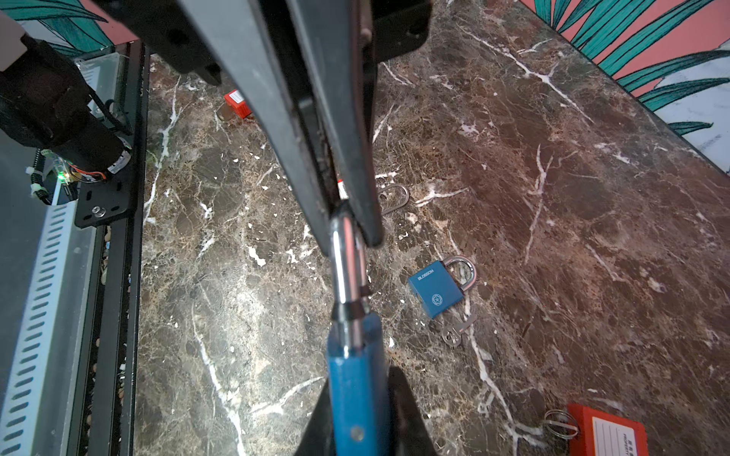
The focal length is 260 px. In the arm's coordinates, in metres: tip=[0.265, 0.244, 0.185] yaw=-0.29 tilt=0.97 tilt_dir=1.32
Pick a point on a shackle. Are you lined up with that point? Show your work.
Shackle: pixel (345, 252)
Spot straight below the gripper: (367, 383)
Gap right in the image: about -0.002 m
Gap up in the image: about 0.027 m
Image right, in the arm's axes = (cos(yaw), sin(yaw)) = (cos(-0.29), sin(-0.29)) = (0.958, -0.286)
Image up, in the arm's axes = (-sin(yaw), cos(yaw)) = (0.286, 0.958)
Move = gap right * image right + gap up * image up = -0.002 * (0.958, -0.286) + 0.027 * (0.286, 0.958) = (0.006, 0.026) m
Target = tip + move = (0.265, 0.244) + (0.006, 0.026) = (0.271, 0.270) m
Distance to move = sqrt(0.006^2 + 0.026^2) = 0.027 m
Lined up (within 0.02 m)? 0.027 >= 0.02, so no
